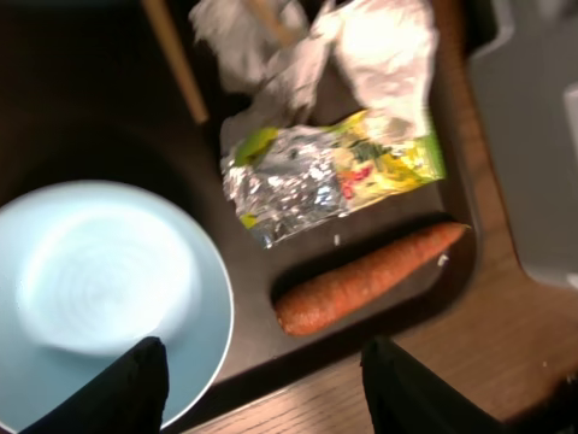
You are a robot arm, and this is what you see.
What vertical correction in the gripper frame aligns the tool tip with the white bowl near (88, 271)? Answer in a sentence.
Go 4.6 centimeters down.
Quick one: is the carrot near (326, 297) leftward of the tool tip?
No.
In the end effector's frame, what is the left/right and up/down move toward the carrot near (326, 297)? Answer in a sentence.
Go 3.6 centimeters to the right and 6.1 centimeters down.
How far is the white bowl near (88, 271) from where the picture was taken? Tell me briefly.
Somewhere near 20.9 centimeters.
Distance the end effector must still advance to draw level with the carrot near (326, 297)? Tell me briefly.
About 10.3 centimeters along the axis.
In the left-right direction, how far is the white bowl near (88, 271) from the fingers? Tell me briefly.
Roughly 9.2 centimeters to the left.
